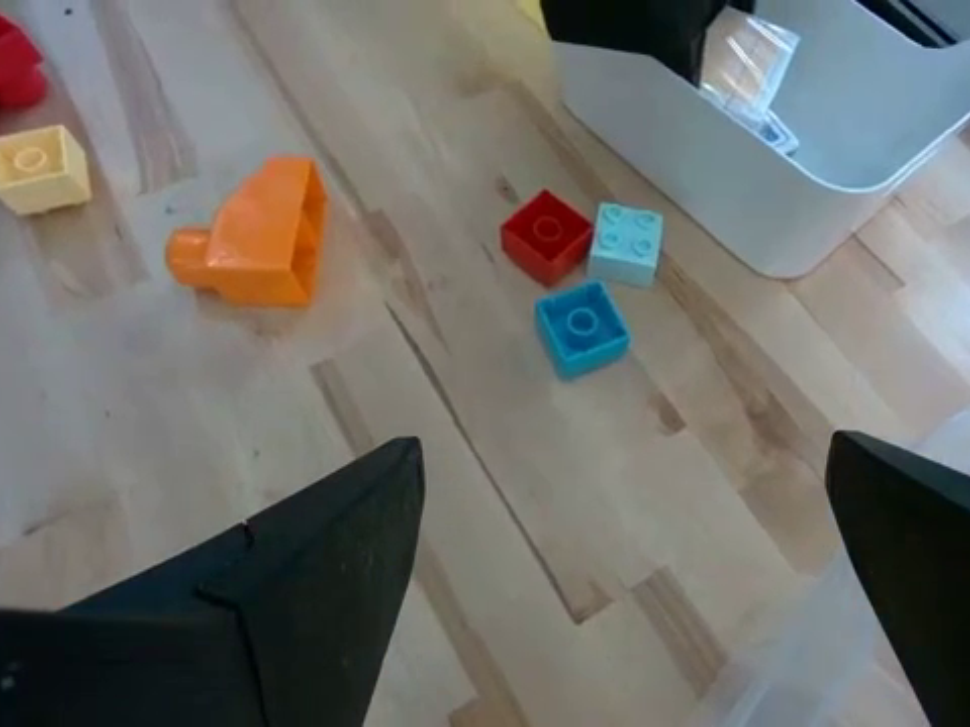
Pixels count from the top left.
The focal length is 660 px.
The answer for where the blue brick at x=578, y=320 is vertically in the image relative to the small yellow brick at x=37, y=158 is down.
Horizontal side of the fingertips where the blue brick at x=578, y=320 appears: left
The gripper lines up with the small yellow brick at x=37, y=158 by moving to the left.
